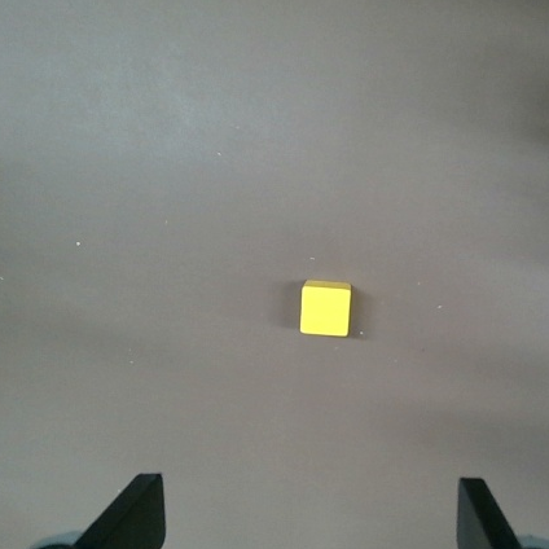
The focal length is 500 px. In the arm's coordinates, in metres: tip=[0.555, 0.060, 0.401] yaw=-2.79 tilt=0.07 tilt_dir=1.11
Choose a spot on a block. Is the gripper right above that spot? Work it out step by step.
Block: at (326, 310)
Going straight down, the gripper lands at: (353, 302)
Gap right in the image ≈ -0.026 m
Gap up in the image ≈ -0.001 m
Image right, in the arm's axes = (cos(yaw), sin(yaw)) = (cos(-2.79), sin(-2.79)) = (-0.939, -0.344)
Image up, in the arm's axes = (-sin(yaw), cos(yaw)) = (0.344, -0.939)
Move = gap right · image right + gap up · image up = -0.026 · (-0.939, -0.344) + (-0.001) · (0.344, -0.939) = (0.024, 0.010) m
Goal = tip + move = (0.555, 0.060) + (0.024, 0.010) = (0.579, 0.070) m
Distance to move = √(0.024² + 0.010²) = 0.026 m
Lined up (within 0.02 m)? 0.026 ≥ 0.02, so no
